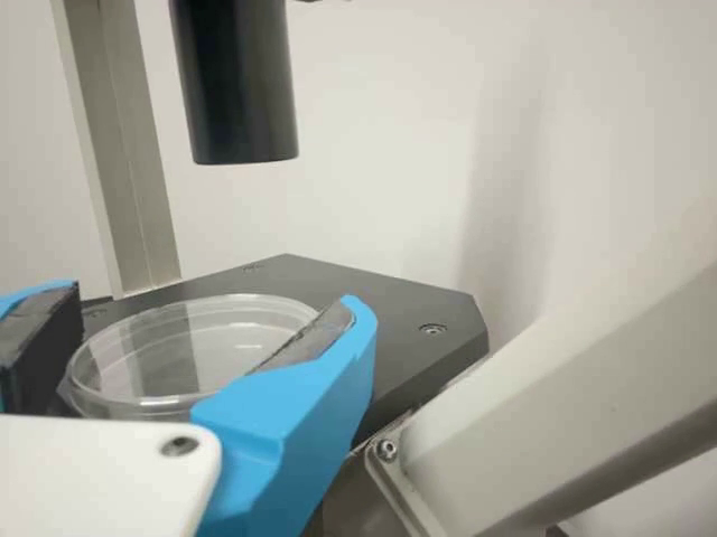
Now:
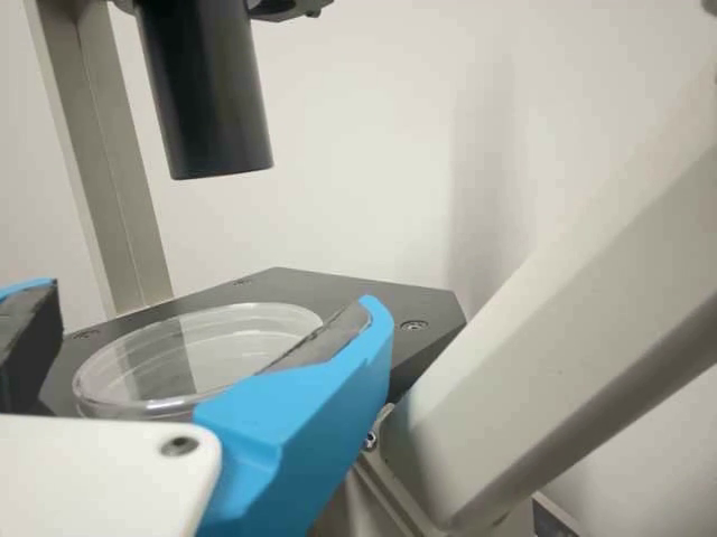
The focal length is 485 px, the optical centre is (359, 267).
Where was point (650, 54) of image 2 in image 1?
[678, 95]
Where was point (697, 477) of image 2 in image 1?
[697, 517]
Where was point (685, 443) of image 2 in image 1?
[688, 483]
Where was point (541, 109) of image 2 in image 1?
[564, 140]
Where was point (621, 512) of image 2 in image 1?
out of view
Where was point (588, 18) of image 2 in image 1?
[618, 55]
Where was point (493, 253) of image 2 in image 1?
[504, 279]
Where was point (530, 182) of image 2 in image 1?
[547, 212]
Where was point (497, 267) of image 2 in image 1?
[508, 293]
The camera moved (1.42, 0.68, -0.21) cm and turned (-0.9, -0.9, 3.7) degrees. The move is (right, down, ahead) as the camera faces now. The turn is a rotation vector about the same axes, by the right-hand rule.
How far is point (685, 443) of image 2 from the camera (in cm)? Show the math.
Same point in image 1: (688, 483)
Lens distortion: small
Corrected for the turn = (688, 483) rotated by (0.9, 0.9, -3.7) degrees = (710, 454)
Disparity in x = 710 - 685 = 25 px
Pixels from centre = 710 - 359 = 351 px
Depth = (focal length * move right - pixels from centre * move ahead) / disparity = (485 * 1.42 - 351 * (-0.21)) / 25 = (688.7 - (-73.71)) / 25 = 762.41 / 25 = 30.5 cm
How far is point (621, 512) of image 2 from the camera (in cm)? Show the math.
Same point in image 1: out of view, so can't triangulate
Estimated depth ≈ 34.7 cm
